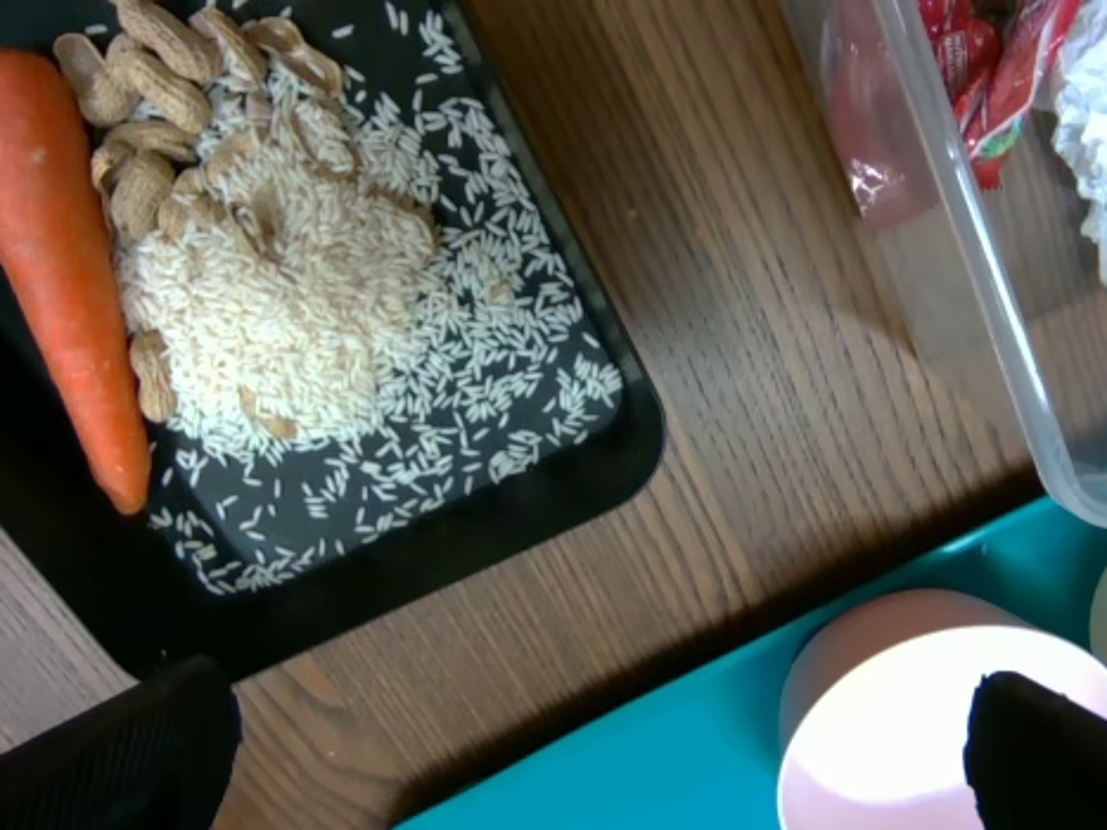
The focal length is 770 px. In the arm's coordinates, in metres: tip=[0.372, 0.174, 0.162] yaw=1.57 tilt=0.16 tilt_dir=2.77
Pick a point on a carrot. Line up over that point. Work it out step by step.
Carrot: pixel (55, 262)
Where the gripper would land: (573, 379)
Gap right in the picture ≈ -0.144 m
Gap up in the picture ≈ 0.039 m
Picture right, in the arm's axes = (cos(yaw), sin(yaw)) = (cos(1.57), sin(1.57)) = (0.001, 1.000)
Picture up, in the arm's axes = (-sin(yaw), cos(yaw)) = (-1.000, 0.001)
Move = gap right × picture right + gap up × picture up = -0.144 × (0.001, 1.000) + 0.039 × (-1.000, 0.001) = (-0.039, -0.144) m
Target = tip + move = (0.372, 0.174) + (-0.039, -0.144) = (0.333, 0.030) m
Length of the move = √((-0.039)² + (-0.144)²) = 0.149 m
Lined up to begin with (within 0.02 m)? 0.149 ≥ 0.02, so no
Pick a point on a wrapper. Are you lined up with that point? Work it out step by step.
Wrapper: pixel (982, 69)
Where the gripper would land: (573, 379)
Gap right in the picture ≈ 0.110 m
Gap up in the picture ≈ 0.092 m
Picture right, in the arm's axes = (cos(yaw), sin(yaw)) = (cos(1.57), sin(1.57)) = (0.001, 1.000)
Picture up, in the arm's axes = (-sin(yaw), cos(yaw)) = (-1.000, 0.001)
Move = gap right × picture right + gap up × picture up = 0.110 × (0.001, 1.000) + 0.092 × (-1.000, 0.001) = (-0.092, 0.110) m
Target = tip + move = (0.372, 0.174) + (-0.092, 0.110) = (0.280, 0.284) m
Length of the move = √((-0.092)² + 0.110²) = 0.143 m
Lined up (within 0.02 m)? 0.143 ≥ 0.02, so no
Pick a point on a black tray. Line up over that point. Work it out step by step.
Black tray: pixel (581, 451)
Where the gripper would land: (573, 379)
Gap right in the picture ≈ 0.003 m
Gap up in the picture ≈ -0.025 m
Picture right, in the arm's axes = (cos(yaw), sin(yaw)) = (cos(1.57), sin(1.57)) = (0.001, 1.000)
Picture up, in the arm's axes = (-sin(yaw), cos(yaw)) = (-1.000, 0.001)
Move = gap right × picture right + gap up × picture up = 0.003 × (0.001, 1.000) + (-0.025) × (-1.000, 0.001) = (0.025, 0.003) m
Target = tip + move = (0.372, 0.174) + (0.025, 0.003) = (0.397, 0.177) m
Length of the move = √(0.025² + 0.003²) = 0.025 m
Lined up to begin with (within 0.02 m)? 0.025 ≥ 0.02, so no
